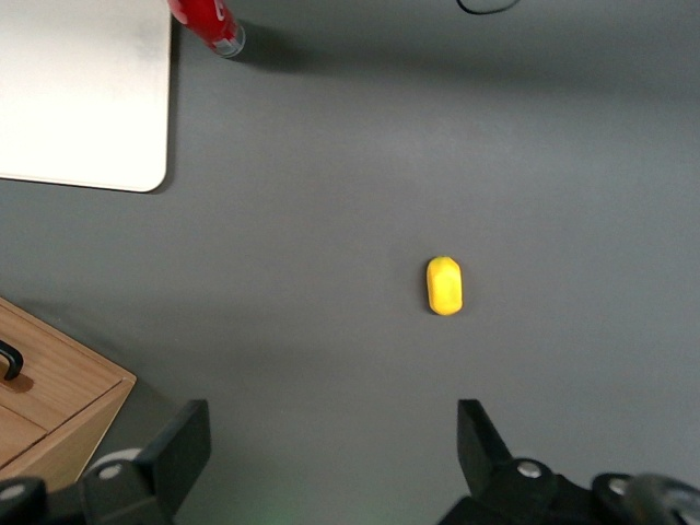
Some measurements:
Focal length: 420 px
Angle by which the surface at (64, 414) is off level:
88°
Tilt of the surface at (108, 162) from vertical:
89°
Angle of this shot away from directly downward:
8°
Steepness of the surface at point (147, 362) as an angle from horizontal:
0°
